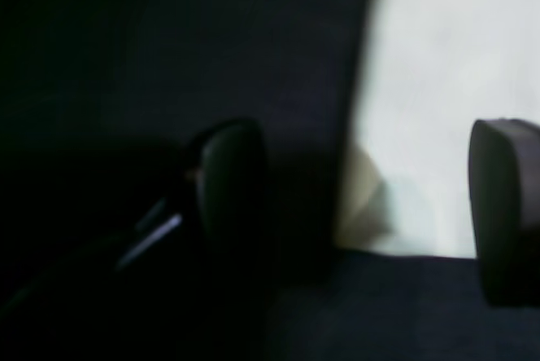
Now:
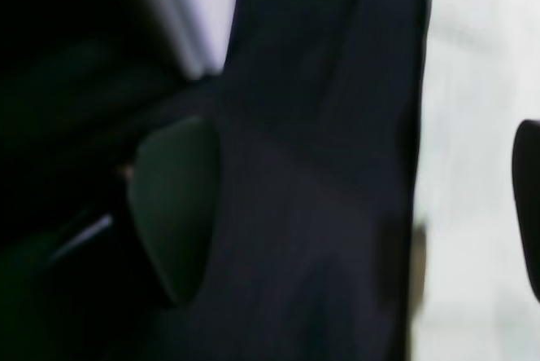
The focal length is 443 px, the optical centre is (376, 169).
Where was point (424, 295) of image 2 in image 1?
out of view
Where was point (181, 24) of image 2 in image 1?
out of view
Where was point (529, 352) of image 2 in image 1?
out of view
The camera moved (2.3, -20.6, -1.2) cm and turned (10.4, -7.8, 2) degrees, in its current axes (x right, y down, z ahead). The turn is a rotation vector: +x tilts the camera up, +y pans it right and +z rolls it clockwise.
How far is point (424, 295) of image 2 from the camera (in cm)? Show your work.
Same point in image 1: out of view, so can't triangulate
Depth by eye ≈ 21.5 cm
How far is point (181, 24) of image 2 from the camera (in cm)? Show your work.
Same point in image 1: out of view, so can't triangulate
Depth by eye ≈ 19.3 cm
